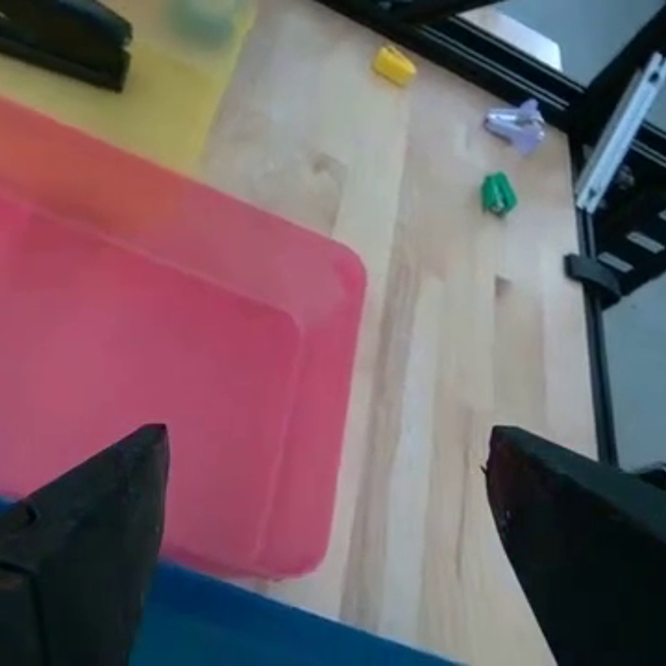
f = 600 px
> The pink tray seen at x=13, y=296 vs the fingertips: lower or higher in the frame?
Higher
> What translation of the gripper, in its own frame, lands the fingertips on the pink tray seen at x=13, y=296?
Left by 0.151 m, then down by 0.035 m, then forward by 0.221 m
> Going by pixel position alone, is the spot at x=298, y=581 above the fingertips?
No
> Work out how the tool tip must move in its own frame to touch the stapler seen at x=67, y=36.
Left by 0.144 m, then up by 0.110 m, then forward by 0.343 m
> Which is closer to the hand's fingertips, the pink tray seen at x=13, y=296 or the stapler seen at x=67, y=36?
The pink tray
